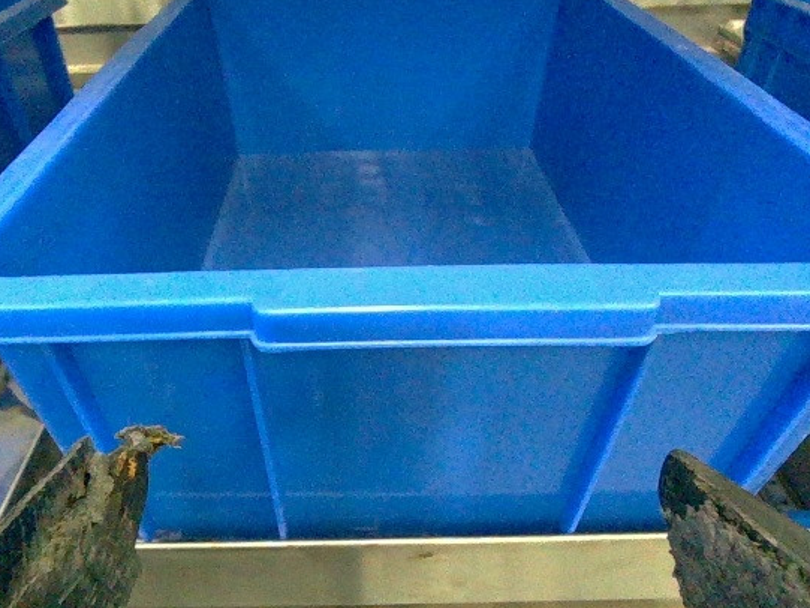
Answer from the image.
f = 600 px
Q: remaining end effector advance to the blue bin near (x=422, y=243) (inches)?
A: 15.8 inches
Q: Determine whether the blue bin near (x=422, y=243) is positioned to the right of the gripper in the frame.
A: yep
